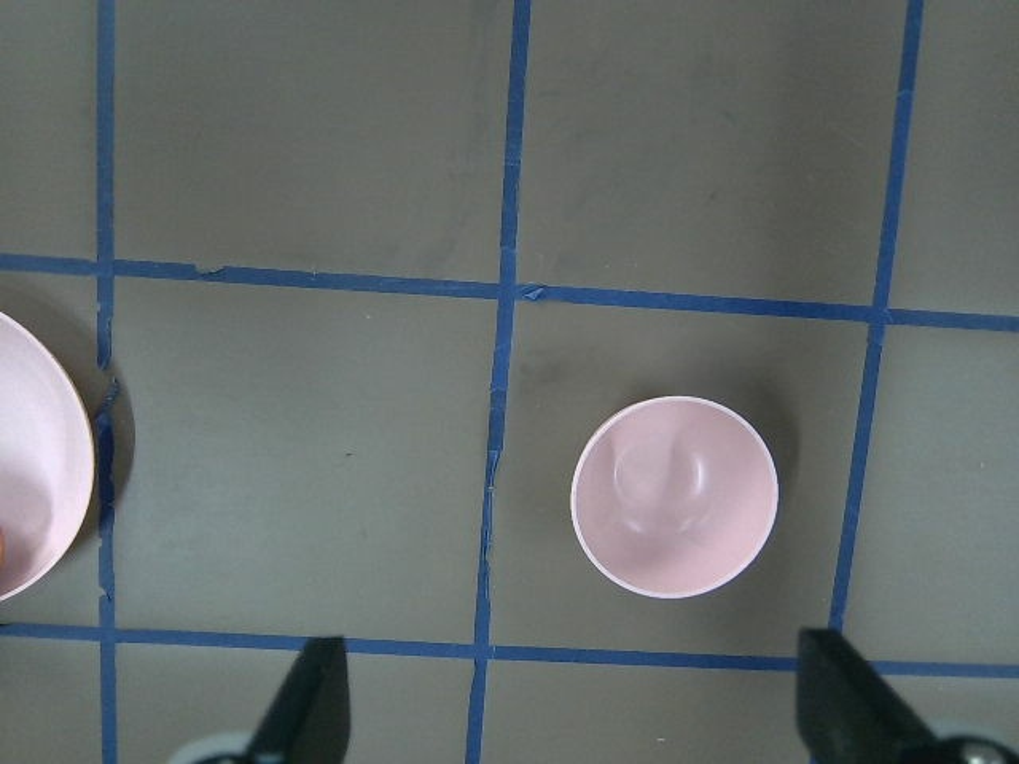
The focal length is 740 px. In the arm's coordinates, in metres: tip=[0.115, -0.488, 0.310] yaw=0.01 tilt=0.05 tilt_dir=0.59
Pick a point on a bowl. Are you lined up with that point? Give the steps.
Bowl: at (677, 495)
Going straight down, the gripper lands at: (516, 438)
Offset right in the image ≈ 0.103 m
Offset up in the image ≈ -0.041 m
Image right, in the arm's axes = (cos(yaw), sin(yaw)) = (cos(0.01), sin(0.01)) = (1.000, 0.010)
Image up, in the arm's axes = (-sin(yaw), cos(yaw)) = (-0.010, 1.000)
Move = offset right * image right + offset up * image up = 0.103 * (1.000, 0.010) + (-0.041) * (-0.010, 1.000) = (0.103, -0.040) m
Target = tip + move = (0.115, -0.488) + (0.103, -0.040) = (0.218, -0.528) m
Distance to move = sqrt(0.103^2 + (-0.040)^2) = 0.110 m
Lined up (within 0.02 m)? 0.110 >= 0.02, so no
